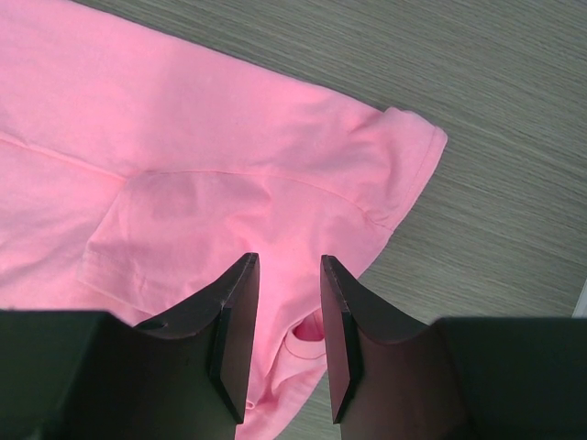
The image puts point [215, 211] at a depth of 29 centimeters.
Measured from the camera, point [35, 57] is 27 centimeters away.
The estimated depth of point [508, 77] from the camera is 31 centimeters.
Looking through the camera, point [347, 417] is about 7 centimeters away.
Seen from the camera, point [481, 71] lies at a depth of 31 centimeters.
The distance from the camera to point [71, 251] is 28 centimeters.
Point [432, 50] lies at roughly 30 centimeters from the camera.
